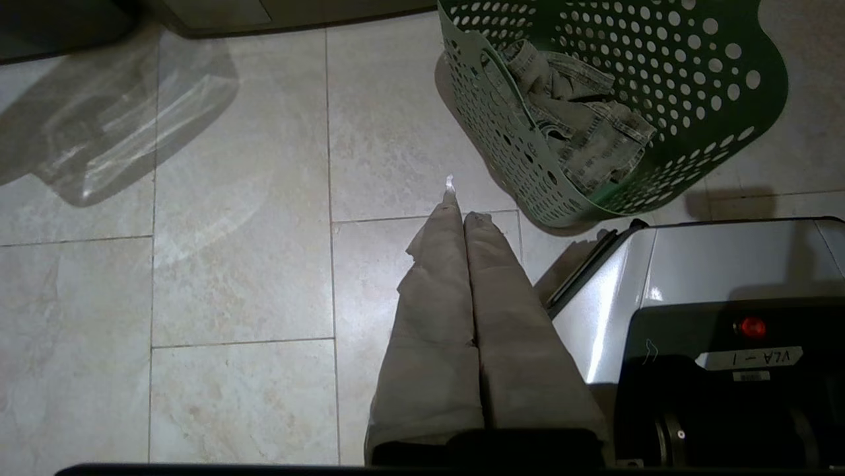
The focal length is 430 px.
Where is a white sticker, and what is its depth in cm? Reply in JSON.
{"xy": [779, 356], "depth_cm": 46.7}
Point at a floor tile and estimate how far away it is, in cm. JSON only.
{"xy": [245, 410], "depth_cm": 72.8}
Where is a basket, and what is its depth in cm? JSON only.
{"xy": [688, 53], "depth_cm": 53.7}
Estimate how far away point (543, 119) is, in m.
0.699
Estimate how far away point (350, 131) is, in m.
0.785
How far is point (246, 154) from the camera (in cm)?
79.0
